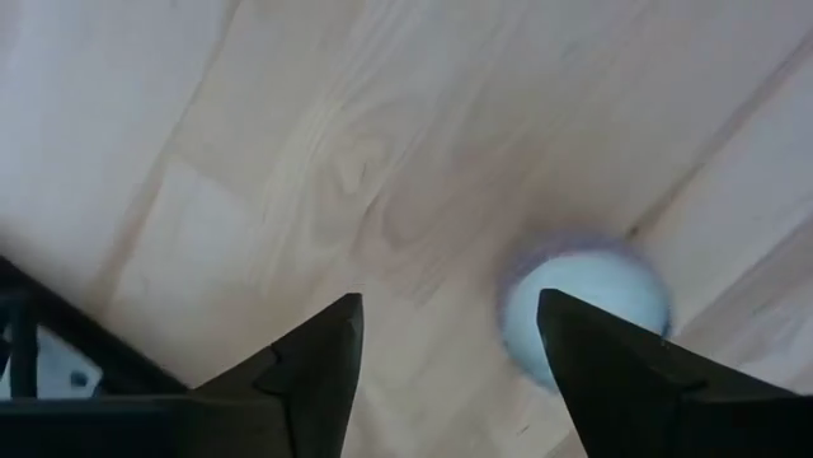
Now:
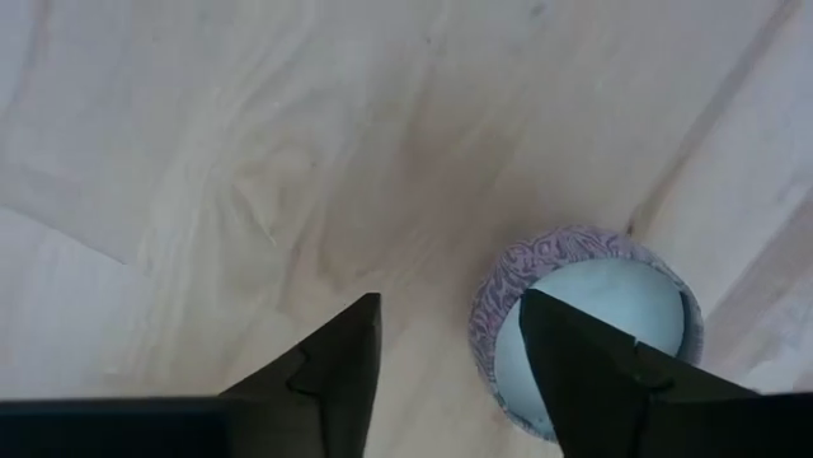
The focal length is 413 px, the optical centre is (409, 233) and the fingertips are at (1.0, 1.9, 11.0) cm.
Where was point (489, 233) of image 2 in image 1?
[516, 222]
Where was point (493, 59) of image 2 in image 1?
[536, 79]
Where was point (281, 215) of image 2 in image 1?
[361, 186]
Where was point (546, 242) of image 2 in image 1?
[561, 237]
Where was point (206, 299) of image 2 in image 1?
[301, 240]
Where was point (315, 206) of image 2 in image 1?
[387, 182]
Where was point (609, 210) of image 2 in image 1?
[616, 213]
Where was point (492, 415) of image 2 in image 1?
[504, 362]
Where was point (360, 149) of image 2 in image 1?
[425, 141]
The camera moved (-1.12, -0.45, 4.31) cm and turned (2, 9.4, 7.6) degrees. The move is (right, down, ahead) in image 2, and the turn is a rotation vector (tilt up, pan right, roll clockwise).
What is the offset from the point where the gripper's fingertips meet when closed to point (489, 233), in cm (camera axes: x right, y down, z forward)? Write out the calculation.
Match in image 1: (516, 222)
Lens distortion: small
Corrected for the turn = (516, 222) rotated by (-2, -9.4, -7.6) degrees = (445, 227)
Shift in x = 445 - 489 = -44 px
Pixels from centre = 445 - 409 = 36 px
Depth = (focal length * move right - pixels from centre * move ahead) / shift = (413 * (-1.12) - 36 * 4.31) / (-44) = (-462.56 - 155.16) / (-44) = -617.72 / (-44) = 14.0 cm
Right of the camera = (x - centre x) * depth / focal length = (489 - 409) * 14.0 / 413 = 2.7 cm
Down from the camera = (y - centre y) * depth / focal length = (233 - 233) * 14.0 / 413 = 0.0 cm
Offset = (right, down, depth) - fingertips = (2.7, 0.0, 14.0) - (1.0, 1.9, 11.0) = (1.7, -1.9, 3.0) cm
Between the fingers? no
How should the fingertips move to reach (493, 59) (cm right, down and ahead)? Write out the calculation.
Match in image 1: (536, 79)
Lens distortion: small
Corrected for the turn = (536, 79) rotated by (-2, -9.4, -7.6) degrees = (445, 89)
Shift in x = 445 - 493 = -48 px
Pixels from centre = 445 - 409 = 36 px
Depth = (focal length * move right - pixels from centre * move ahead) / shift = (413 * (-1.12) - 36 * 4.31) / (-48) = (-462.56 - 155.16) / (-48) = -617.72 / (-48) = 12.9 cm
Right of the camera = (x - centre x) * depth / focal length = (493 - 409) * 12.9 / 413 = 2.6 cm
Down from the camera = (y - centre y) * depth / focal length = (59 - 233) * 12.9 / 413 = -5.4 cm
Offset = (right, down, depth) - fingertips = (2.6, -5.4, 12.9) - (1.0, 1.9, 11.0) = (1.6, -7.3, 1.9) cm
Between the fingers? no
